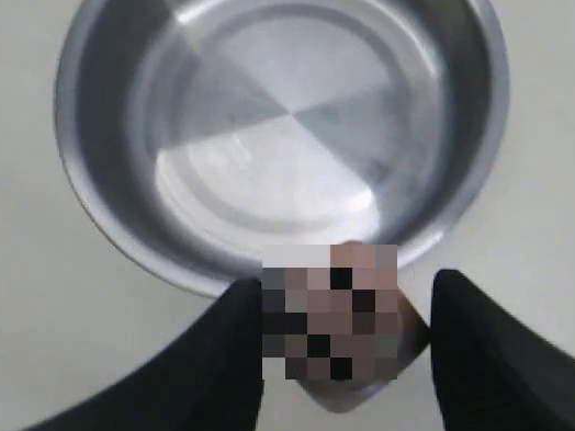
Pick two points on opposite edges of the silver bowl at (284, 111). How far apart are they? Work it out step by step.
True span ≈ 17.7 cm
Edges: (55, 121), (504, 121)
Span in the image = 504 - 55 = 449 px
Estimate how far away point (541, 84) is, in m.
0.264
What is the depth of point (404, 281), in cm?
24.6
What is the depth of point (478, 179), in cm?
20.9
